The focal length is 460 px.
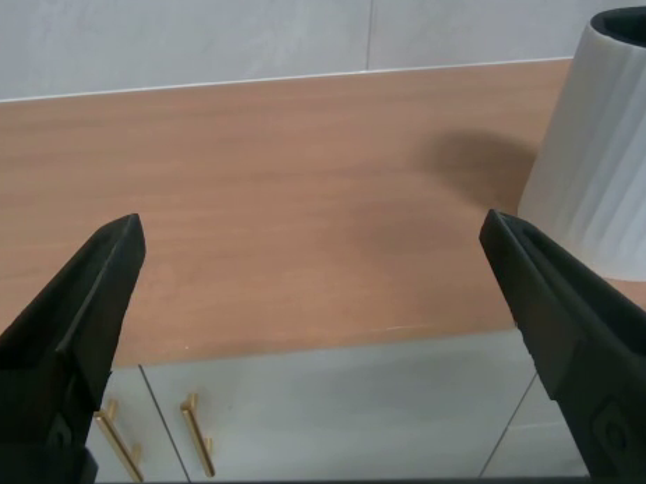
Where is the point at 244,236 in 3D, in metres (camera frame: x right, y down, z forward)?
(-0.084, -0.006, 0.476)

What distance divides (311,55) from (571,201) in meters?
0.54

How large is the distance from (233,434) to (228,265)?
0.612ft

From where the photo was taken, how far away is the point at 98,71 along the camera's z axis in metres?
0.75

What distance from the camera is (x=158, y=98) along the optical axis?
75.8 centimetres

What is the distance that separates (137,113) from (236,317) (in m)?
0.48

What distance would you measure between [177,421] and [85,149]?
0.41 meters

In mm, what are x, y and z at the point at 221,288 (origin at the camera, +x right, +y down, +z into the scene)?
(-97, 43, 419)

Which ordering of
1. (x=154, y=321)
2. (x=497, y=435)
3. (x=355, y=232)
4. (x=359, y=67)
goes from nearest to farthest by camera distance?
(x=154, y=321) → (x=355, y=232) → (x=497, y=435) → (x=359, y=67)

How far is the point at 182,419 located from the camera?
432 mm

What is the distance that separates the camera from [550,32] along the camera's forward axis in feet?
2.83

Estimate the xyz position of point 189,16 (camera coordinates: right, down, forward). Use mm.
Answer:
(-222, -374, 726)

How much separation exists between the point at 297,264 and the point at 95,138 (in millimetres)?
409

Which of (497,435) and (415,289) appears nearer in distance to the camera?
(415,289)

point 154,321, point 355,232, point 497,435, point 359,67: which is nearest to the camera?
point 154,321

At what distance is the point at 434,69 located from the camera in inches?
34.00

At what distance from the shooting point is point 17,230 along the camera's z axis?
18.73 inches

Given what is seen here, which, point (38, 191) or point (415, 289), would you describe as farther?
point (38, 191)

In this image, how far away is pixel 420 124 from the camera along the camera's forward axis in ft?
2.25

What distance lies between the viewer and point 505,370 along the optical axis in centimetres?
47.9

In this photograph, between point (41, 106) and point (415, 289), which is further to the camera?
point (41, 106)

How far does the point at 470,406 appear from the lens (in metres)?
0.53

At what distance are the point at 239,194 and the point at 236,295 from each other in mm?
164
